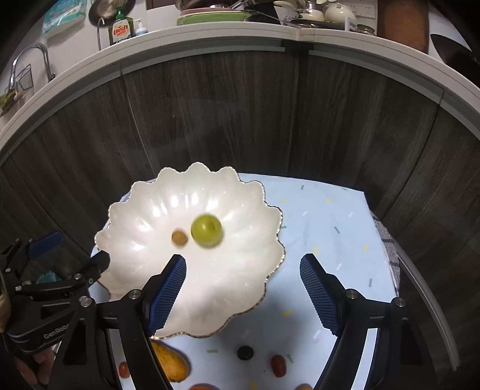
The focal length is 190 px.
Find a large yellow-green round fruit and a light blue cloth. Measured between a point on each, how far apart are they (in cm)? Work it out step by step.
Large yellow-green round fruit: at (207, 233), depth ≈ 25.5 cm
Light blue cloth: at (327, 220), depth ≈ 31.5 cm
Offset in the image plane ≈ 20.6 cm
Depth offset = 31.5 - 25.5 = 6.0 cm
Distance = sqrt(offset in the image plane^2 + depth offset^2) = sqrt(20.6^2 + 6.0^2) = 21.5 cm
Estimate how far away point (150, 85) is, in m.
0.292
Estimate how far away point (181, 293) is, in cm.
23.4
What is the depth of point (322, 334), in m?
0.190
